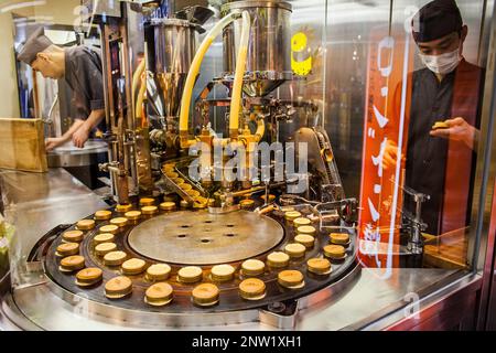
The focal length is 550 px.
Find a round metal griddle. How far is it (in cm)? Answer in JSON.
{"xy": [205, 237], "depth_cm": 176.7}
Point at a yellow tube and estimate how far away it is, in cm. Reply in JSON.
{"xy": [195, 73], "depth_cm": 188.5}
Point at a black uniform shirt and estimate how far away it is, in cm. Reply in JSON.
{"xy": [430, 146], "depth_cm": 218.7}
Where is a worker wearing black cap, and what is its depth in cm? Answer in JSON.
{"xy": [75, 77], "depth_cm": 272.1}
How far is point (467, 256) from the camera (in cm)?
161.1
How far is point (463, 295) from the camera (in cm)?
154.7
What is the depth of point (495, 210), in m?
1.549
